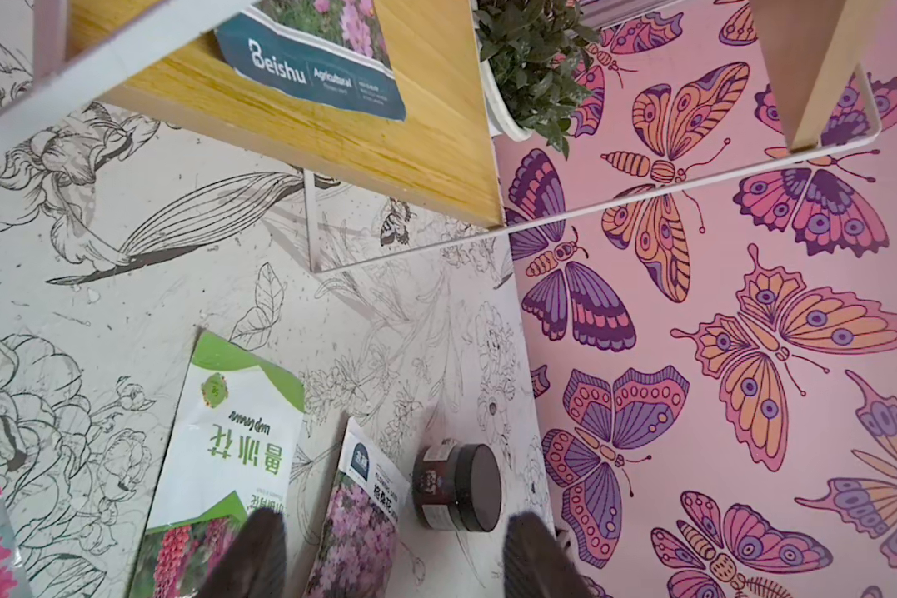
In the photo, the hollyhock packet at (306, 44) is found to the left of the gripper.
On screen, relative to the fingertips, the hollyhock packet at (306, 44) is higher.
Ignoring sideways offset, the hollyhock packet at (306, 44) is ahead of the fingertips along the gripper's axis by 0.146 m.
